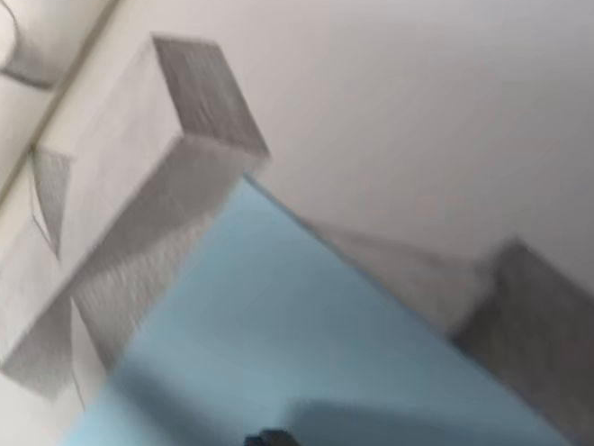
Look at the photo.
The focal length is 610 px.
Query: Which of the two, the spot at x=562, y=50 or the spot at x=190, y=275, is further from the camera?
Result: The spot at x=190, y=275 is deeper.
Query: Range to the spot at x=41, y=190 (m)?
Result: 0.133 m from the camera.
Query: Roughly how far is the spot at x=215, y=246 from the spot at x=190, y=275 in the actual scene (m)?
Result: 0.008 m or so.
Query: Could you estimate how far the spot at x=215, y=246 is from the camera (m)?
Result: Maybe 0.116 m.
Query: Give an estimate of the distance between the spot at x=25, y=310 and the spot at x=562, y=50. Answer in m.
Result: Roughly 0.111 m.
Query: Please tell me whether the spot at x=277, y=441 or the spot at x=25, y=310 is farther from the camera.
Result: The spot at x=25, y=310 is deeper.
